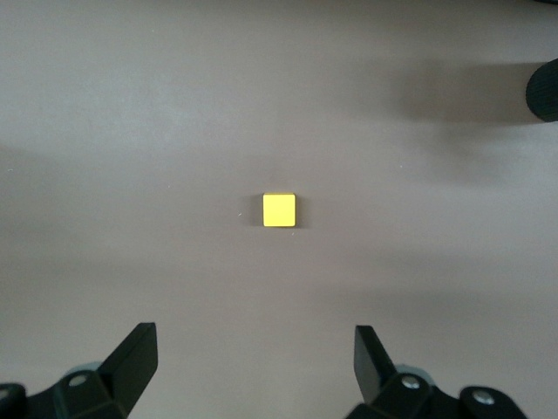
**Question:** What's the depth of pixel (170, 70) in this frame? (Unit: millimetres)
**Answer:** 554

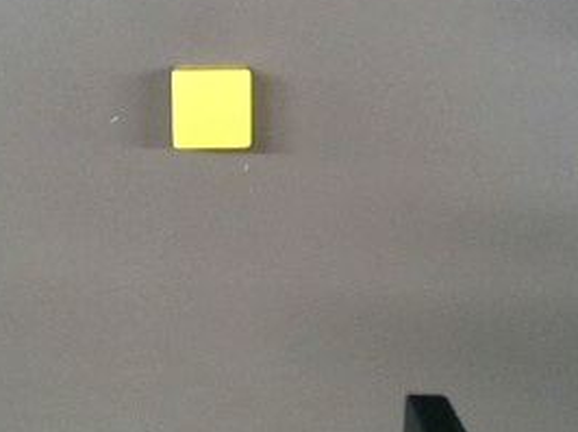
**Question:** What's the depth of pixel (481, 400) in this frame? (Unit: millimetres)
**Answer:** 637

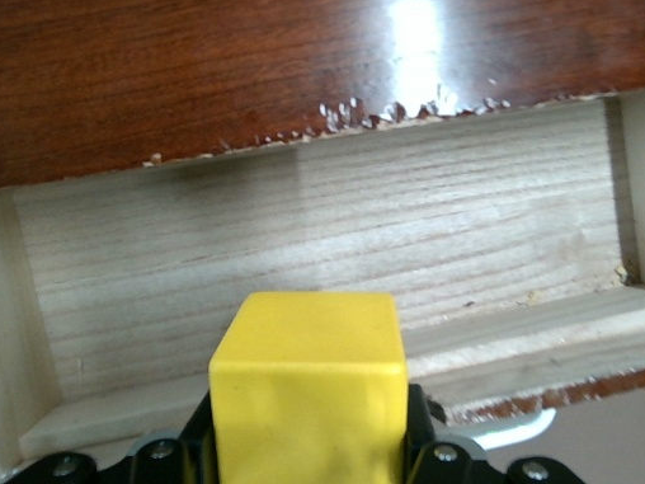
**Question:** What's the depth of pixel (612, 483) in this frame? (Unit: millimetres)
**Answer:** 387

